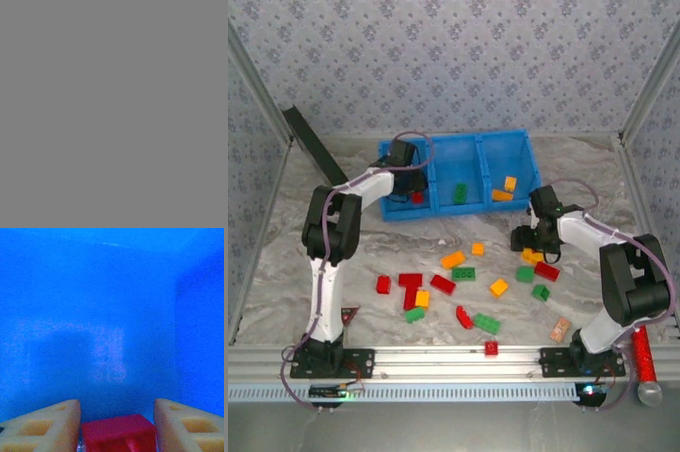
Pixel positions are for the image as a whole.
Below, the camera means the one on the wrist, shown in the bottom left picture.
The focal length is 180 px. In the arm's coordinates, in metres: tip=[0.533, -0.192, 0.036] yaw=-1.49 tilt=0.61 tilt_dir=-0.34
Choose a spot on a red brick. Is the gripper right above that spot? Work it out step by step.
Red brick: at (118, 433)
Spot straight below the gripper: (111, 404)
Offset right in the picture ≈ -0.002 m
Offset up in the picture ≈ -0.008 m
Picture right, in the arm's axes = (cos(yaw), sin(yaw)) = (cos(-1.49), sin(-1.49)) = (0.081, -0.997)
Picture up, in the arm's axes = (-sin(yaw), cos(yaw)) = (0.997, 0.081)
Move = offset right × picture right + offset up × picture up = -0.002 × (0.081, -0.997) + (-0.008) × (0.997, 0.081) = (-0.008, 0.001) m
Target = tip + move = (0.533, -0.192) + (-0.008, 0.001) = (0.525, -0.191) m
Distance to move = √((-0.008)² + 0.001²) = 0.008 m
Lined up (within 0.02 m)? 0.008 < 0.02, so yes
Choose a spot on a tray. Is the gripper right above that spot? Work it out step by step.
Tray: at (102, 321)
Spot straight below the gripper: (111, 404)
Offset right in the picture ≈ -0.005 m
Offset up in the picture ≈ 0.047 m
Picture right, in the arm's axes = (cos(yaw), sin(yaw)) = (cos(-1.49), sin(-1.49)) = (0.081, -0.997)
Picture up, in the arm's axes = (-sin(yaw), cos(yaw)) = (0.997, 0.081)
Move = offset right × picture right + offset up × picture up = -0.005 × (0.081, -0.997) + 0.047 × (0.997, 0.081) = (0.046, 0.009) m
Target = tip + move = (0.533, -0.192) + (0.046, 0.009) = (0.579, -0.183) m
Distance to move = √(0.046² + 0.009²) = 0.047 m
Lined up (within 0.02 m)? 0.047 ≥ 0.02, so no
